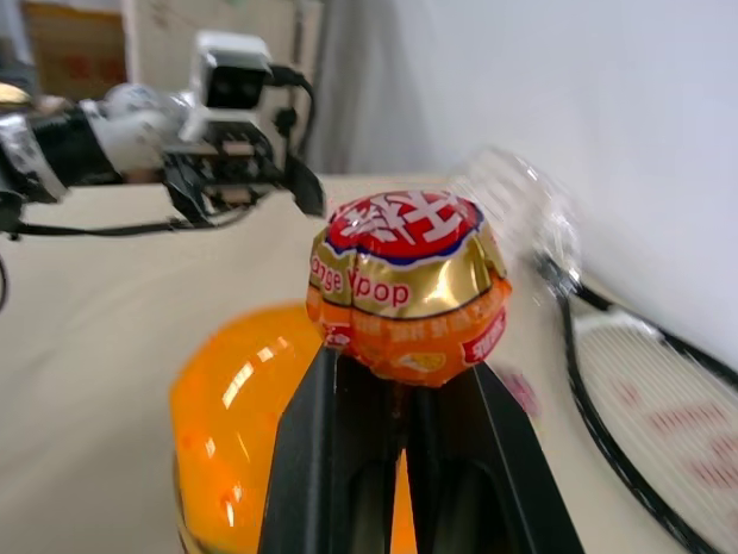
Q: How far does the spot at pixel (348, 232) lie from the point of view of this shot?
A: Roughly 3 inches from the viewpoint.
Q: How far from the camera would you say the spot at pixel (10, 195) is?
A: 12 inches or so.
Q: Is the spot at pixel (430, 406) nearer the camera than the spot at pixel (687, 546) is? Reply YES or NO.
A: YES
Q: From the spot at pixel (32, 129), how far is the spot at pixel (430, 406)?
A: Roughly 14 inches in a straight line.
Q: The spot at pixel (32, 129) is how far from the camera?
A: Close to 12 inches.
